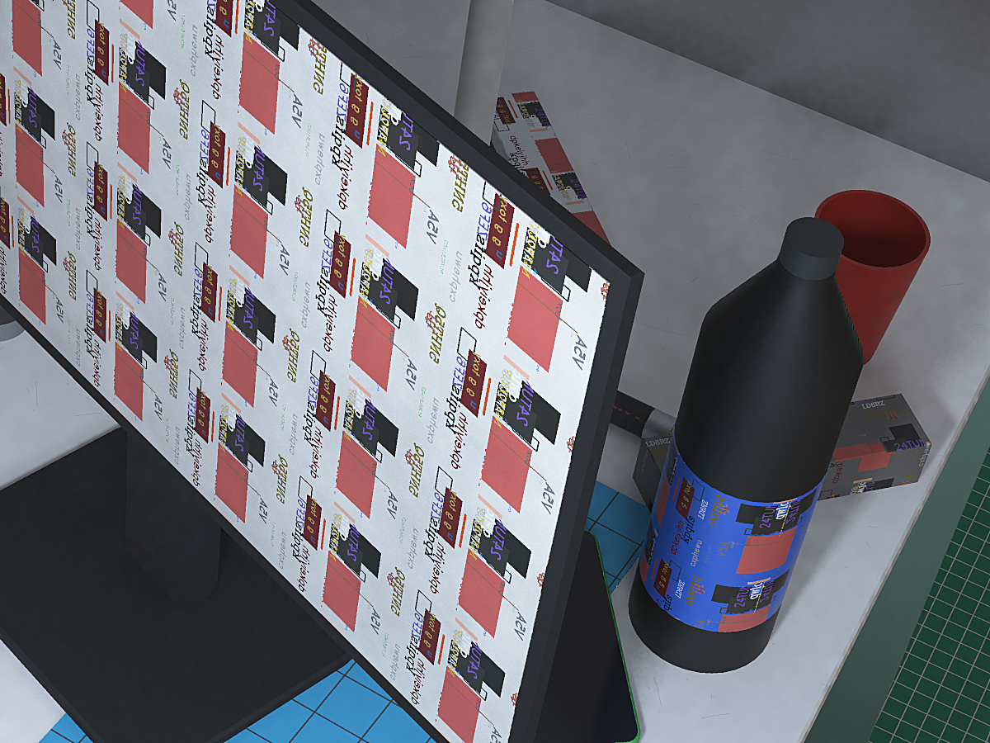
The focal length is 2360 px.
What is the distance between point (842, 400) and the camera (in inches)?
48.80

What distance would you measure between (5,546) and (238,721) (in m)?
0.181

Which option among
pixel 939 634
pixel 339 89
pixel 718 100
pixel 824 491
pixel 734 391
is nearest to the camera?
pixel 339 89

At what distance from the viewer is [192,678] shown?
132.7 cm

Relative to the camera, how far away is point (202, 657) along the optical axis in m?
1.337

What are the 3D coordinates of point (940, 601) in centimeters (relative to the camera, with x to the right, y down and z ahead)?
(46.1, 23.8, 244.1)

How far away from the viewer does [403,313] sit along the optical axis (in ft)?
3.344

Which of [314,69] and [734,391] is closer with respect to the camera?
[314,69]

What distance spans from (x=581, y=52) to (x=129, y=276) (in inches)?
26.05

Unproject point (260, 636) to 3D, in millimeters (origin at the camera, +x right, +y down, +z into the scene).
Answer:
(-135, 152, 1353)

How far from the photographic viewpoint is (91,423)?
1.464m

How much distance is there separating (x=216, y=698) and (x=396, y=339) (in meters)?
0.365

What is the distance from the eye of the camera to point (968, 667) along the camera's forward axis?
2385 mm

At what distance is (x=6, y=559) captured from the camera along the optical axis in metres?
1.368

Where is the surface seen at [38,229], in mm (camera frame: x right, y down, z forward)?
(-244, -76, 1259)

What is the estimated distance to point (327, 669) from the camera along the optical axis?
4.412 feet

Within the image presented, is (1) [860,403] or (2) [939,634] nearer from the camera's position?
(1) [860,403]

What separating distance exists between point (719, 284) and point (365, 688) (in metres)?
0.431

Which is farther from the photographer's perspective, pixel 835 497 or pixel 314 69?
pixel 835 497

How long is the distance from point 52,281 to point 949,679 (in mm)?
1348

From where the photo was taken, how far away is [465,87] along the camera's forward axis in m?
1.517

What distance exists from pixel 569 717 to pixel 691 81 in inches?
23.98

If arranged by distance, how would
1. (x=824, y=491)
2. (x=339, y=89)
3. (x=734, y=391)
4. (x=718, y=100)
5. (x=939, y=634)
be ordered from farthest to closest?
(x=939, y=634)
(x=718, y=100)
(x=824, y=491)
(x=734, y=391)
(x=339, y=89)
